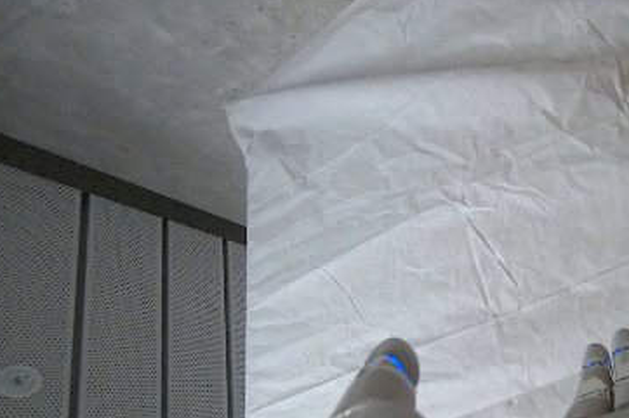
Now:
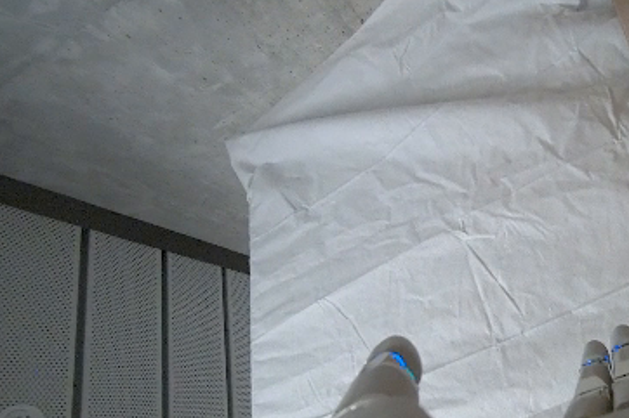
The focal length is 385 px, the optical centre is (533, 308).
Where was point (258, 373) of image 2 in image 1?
[253, 341]
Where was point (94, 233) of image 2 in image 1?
[95, 198]
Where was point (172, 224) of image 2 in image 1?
[174, 192]
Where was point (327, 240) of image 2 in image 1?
[325, 209]
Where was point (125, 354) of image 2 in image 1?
[125, 320]
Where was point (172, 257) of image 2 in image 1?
[173, 226]
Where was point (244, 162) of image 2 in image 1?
[243, 127]
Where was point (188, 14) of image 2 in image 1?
out of view
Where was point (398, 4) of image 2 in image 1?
out of view
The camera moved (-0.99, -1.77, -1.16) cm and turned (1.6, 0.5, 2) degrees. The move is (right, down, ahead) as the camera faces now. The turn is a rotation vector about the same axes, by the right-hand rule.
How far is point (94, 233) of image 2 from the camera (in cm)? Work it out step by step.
Same point in image 1: (95, 198)
Lens distortion: small, but non-square pixels can throw off triangulation
Depth: about 115.4 cm
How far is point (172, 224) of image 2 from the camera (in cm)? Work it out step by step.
Same point in image 1: (174, 192)
Lens distortion: small, but non-square pixels can throw off triangulation
Depth: about 133.7 cm
